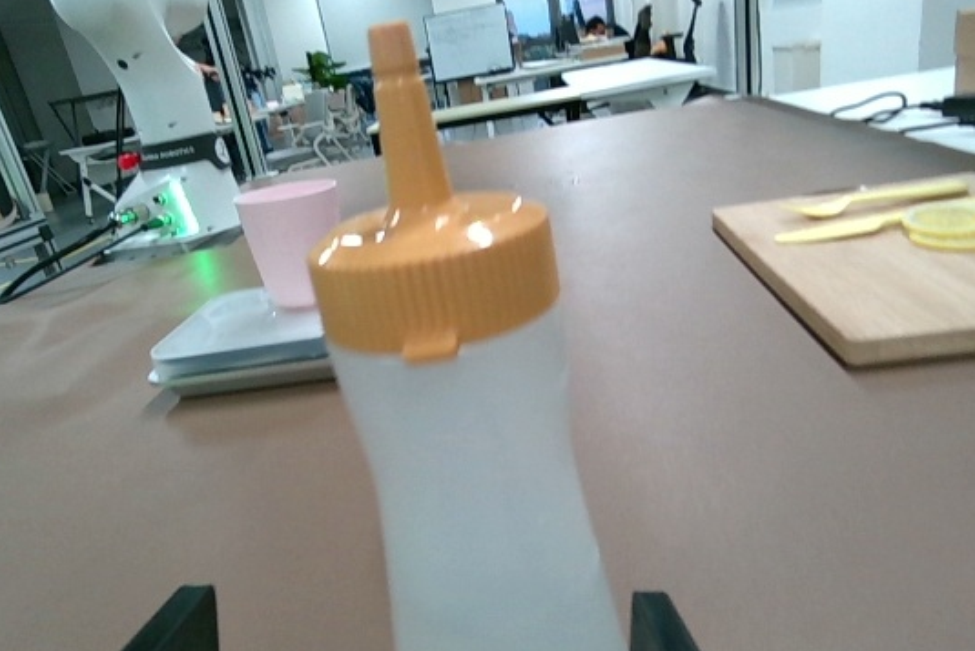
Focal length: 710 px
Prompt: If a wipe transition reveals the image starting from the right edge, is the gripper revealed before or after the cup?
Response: Before

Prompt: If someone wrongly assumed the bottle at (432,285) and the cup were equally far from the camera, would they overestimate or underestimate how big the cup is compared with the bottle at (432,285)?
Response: Underestimate

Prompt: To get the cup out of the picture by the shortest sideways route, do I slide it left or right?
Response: Left

